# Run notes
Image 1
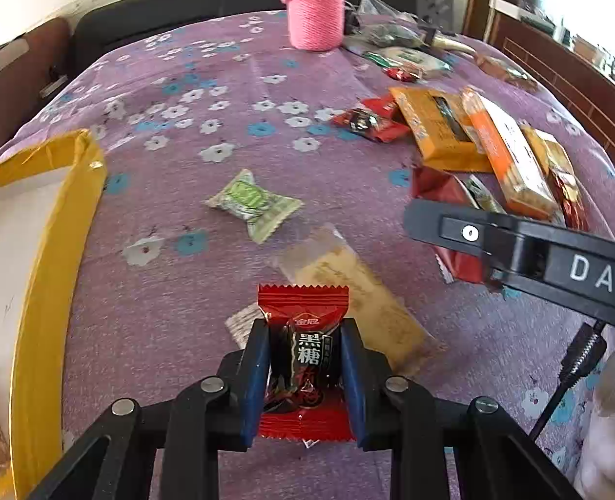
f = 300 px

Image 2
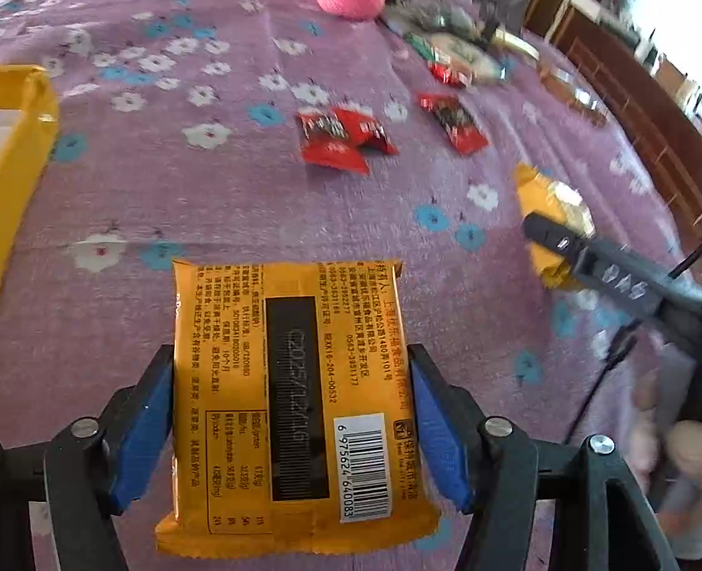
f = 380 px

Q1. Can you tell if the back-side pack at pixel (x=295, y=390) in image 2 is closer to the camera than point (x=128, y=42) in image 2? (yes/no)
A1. yes

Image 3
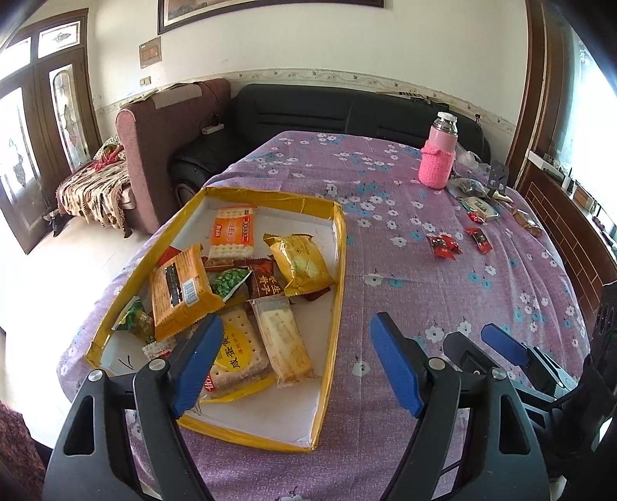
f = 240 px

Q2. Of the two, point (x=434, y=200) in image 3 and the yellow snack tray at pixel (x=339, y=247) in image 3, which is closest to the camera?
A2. yellow snack tray at pixel (x=339, y=247) in image 3

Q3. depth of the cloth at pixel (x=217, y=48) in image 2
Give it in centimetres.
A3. 24

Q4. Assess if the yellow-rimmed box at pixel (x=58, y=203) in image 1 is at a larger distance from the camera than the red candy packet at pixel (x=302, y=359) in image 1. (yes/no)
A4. yes

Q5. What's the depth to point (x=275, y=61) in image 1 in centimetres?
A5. 31

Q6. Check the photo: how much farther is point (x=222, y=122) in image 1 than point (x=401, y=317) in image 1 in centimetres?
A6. 10

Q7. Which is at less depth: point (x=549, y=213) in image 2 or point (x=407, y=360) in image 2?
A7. point (x=407, y=360) in image 2

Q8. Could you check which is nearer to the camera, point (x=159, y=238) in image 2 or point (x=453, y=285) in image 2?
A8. point (x=159, y=238) in image 2

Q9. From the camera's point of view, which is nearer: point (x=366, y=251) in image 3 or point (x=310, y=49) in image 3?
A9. point (x=366, y=251) in image 3

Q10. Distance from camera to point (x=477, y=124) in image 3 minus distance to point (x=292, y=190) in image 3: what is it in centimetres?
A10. 70

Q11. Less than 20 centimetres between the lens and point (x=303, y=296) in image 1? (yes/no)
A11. yes

